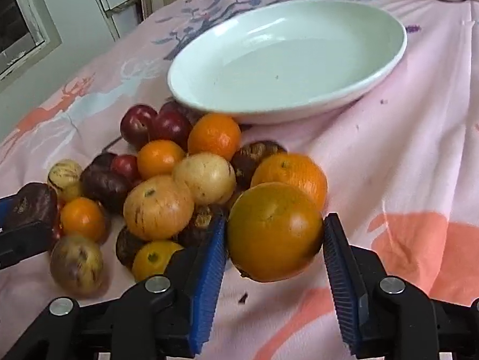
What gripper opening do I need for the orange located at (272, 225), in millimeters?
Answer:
33 millimeters, roughly.
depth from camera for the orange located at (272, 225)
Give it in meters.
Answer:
Maybe 0.105 meters.
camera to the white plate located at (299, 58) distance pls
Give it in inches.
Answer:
Maybe 14.1 inches.
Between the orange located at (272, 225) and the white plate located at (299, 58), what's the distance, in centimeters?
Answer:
Roughly 28.1 centimeters in a straight line.
